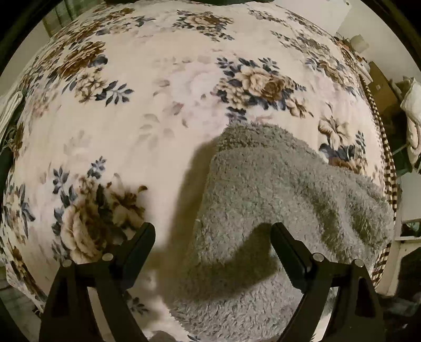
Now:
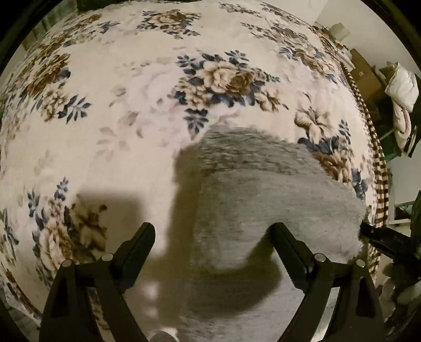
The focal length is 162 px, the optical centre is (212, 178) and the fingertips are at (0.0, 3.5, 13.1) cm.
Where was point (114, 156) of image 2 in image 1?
[158, 141]
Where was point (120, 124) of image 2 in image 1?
[165, 112]
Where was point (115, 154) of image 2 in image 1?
[160, 140]
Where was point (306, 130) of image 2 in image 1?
[327, 137]
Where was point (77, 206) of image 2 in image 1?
[113, 185]
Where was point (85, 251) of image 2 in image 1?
[117, 230]
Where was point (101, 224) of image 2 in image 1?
[139, 204]
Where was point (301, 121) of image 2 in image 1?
[324, 129]
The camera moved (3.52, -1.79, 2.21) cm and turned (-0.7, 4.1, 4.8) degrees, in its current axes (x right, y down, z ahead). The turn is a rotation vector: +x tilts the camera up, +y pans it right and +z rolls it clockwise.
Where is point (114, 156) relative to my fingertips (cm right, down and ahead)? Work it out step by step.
Same point in image 1: (158, 141)
Lens distortion: too large to triangulate
Estimated depth ≈ 18.4 cm
Right of the camera ≈ -12.9 cm
Down from the camera ≈ -2.9 cm
From the fingertips = (right, down, depth) - fingertips = (-12.9, -2.9, 18.4) - (0.0, 3.5, 13.1) = (-12.9, -6.4, 5.3) cm
Between the fingers? no
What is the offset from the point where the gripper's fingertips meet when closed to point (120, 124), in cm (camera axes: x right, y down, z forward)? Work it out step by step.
Same point in image 1: (165, 112)
Lens distortion: too large to triangulate
Estimated depth ≈ 19.4 cm
Right of the camera ≈ -13.0 cm
Down from the camera ≈ -7.7 cm
From the fingertips = (right, down, depth) - fingertips = (-13.0, -7.7, 19.4) - (0.0, 3.5, 13.1) = (-13.0, -11.2, 6.3) cm
Between the fingers? no
